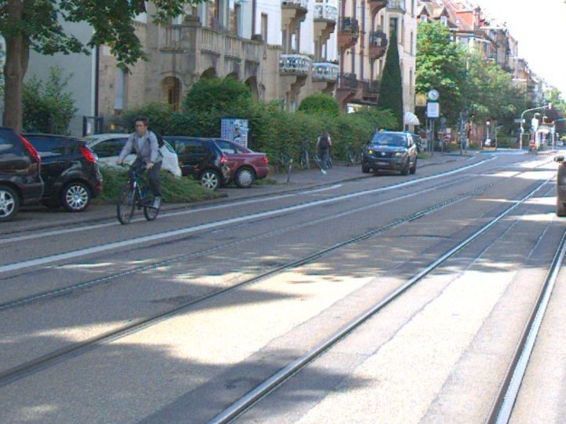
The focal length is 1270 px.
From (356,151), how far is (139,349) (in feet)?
169

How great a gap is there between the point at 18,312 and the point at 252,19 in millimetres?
54583

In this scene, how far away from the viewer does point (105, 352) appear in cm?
880

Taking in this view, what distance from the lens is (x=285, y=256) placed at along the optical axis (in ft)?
52.7

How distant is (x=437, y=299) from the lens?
11.9 metres

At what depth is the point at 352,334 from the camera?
9.75 meters

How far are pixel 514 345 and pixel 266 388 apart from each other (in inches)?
96.5

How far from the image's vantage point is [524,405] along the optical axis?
23.8ft

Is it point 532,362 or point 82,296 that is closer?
point 532,362

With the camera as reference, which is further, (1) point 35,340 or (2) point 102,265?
(2) point 102,265

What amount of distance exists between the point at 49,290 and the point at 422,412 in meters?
6.11

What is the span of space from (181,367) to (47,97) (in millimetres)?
38089

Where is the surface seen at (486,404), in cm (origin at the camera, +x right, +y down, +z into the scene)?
(117, 105, 730)

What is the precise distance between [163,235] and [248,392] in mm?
11761

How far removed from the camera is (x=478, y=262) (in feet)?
51.1

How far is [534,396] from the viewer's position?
7527mm

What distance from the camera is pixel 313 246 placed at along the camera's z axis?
1743cm

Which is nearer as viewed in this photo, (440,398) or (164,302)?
(440,398)

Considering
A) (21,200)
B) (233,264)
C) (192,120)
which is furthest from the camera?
(192,120)

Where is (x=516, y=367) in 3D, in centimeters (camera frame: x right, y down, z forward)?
(156, 100, 851)

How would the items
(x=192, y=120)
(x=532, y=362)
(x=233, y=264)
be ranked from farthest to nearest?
1. (x=192, y=120)
2. (x=233, y=264)
3. (x=532, y=362)

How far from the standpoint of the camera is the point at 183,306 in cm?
1134

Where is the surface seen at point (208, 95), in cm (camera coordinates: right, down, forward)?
(-264, -399, 4548)
